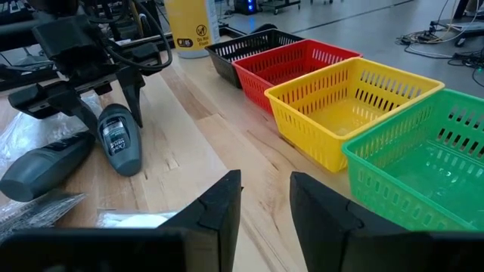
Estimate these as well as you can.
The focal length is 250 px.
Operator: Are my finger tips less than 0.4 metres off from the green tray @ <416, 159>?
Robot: yes
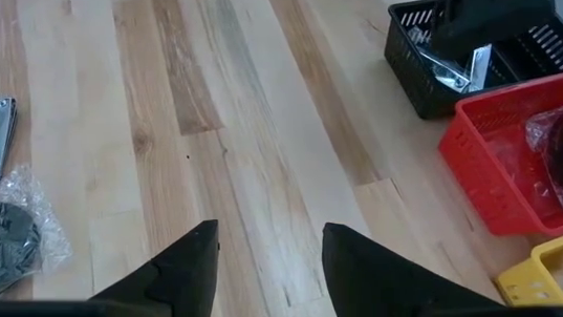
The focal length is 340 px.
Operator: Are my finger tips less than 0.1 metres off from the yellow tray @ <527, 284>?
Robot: no
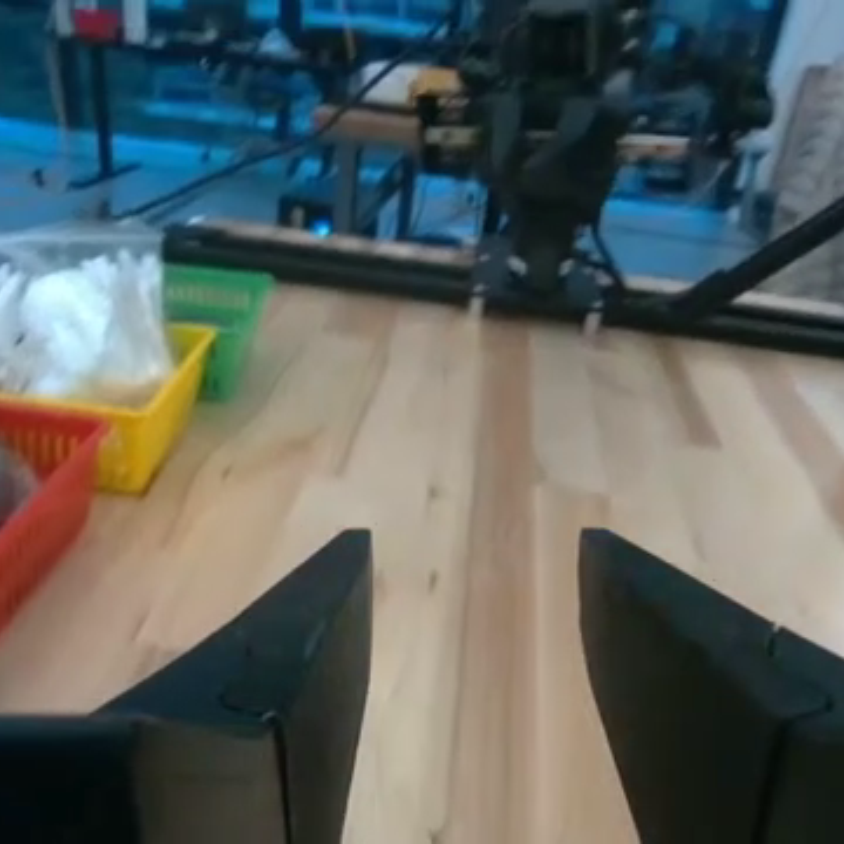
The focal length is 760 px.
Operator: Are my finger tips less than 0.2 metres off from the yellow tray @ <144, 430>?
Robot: no
